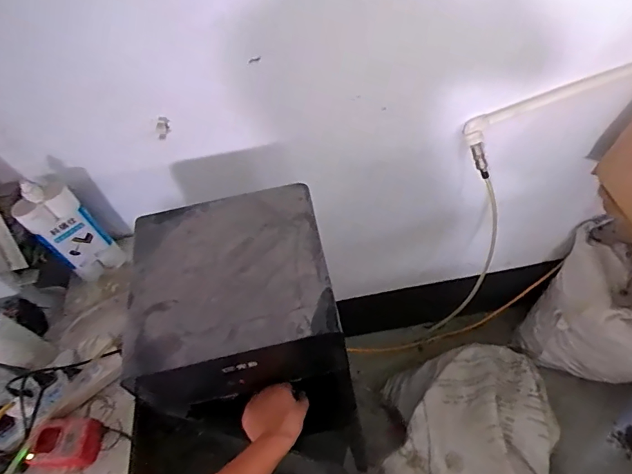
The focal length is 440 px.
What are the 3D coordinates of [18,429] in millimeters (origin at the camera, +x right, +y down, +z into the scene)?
(-502, 326, 774)

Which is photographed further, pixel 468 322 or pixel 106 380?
pixel 468 322

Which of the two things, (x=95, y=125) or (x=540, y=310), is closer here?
(x=95, y=125)

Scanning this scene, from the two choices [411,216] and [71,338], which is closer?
[71,338]

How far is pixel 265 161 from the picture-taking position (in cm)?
92.9

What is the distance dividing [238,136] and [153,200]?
394 mm

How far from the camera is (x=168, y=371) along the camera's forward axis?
608 mm

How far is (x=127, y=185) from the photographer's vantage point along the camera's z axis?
3.440 ft

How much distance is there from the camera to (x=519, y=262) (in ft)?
4.429

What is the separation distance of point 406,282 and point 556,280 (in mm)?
473

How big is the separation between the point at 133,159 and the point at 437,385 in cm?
101.6

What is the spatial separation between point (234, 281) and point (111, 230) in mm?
607

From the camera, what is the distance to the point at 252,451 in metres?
0.582

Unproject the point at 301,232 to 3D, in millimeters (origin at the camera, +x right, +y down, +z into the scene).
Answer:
(-22, -7, 706)

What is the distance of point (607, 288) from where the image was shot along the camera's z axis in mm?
1123

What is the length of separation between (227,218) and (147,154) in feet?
1.063

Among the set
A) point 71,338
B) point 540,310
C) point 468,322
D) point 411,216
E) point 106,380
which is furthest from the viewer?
point 468,322

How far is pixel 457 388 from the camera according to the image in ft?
4.355

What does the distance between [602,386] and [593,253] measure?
52.4cm

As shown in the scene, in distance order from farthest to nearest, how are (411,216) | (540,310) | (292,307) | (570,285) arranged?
1. (540,310)
2. (570,285)
3. (411,216)
4. (292,307)

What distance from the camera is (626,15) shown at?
76.2cm

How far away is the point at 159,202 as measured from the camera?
1.151m

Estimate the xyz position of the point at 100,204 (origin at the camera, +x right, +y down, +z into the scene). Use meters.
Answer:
(-0.499, -0.076, 1.056)
